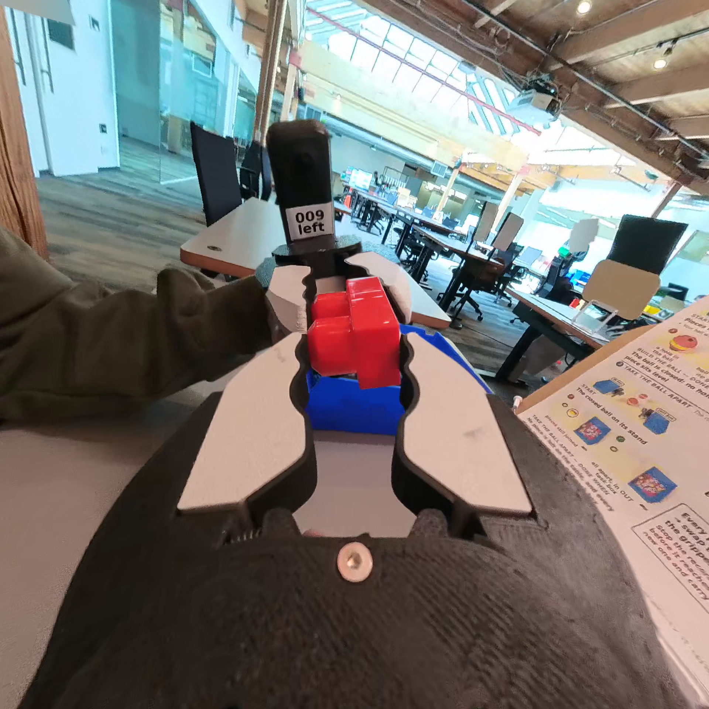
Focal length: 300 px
Please tell me the depth of pixel <531, 530> as seen from the camera. Report lengths in inches. Just the number.
Answer:
2.3
Of pixel <690, 596> and pixel <216, 174>, which one is farther from the camera?
Answer:
pixel <216, 174>
Checking: how far is pixel <441, 640> from pixel <531, 530>? Report lengths in inches. Just the number.
Answer:
1.1
Relative to pixel <441, 640>, how far back does pixel <654, 110> sit? Report lengths in inches. Just the number.
Answer:
179.8
What depth would a depth sensor at the camera report for pixel <323, 228>? Report lengths in inches. Just the number.
Answer:
10.2
Based on this photo, what's the distance between pixel <216, 174> and pixel <671, 422>? Report lengths in inches. Just the number.
Answer:
57.3
How far is pixel <671, 422> from where the picture was taken? Report lengths in inches. Just the number.
Answer:
11.1
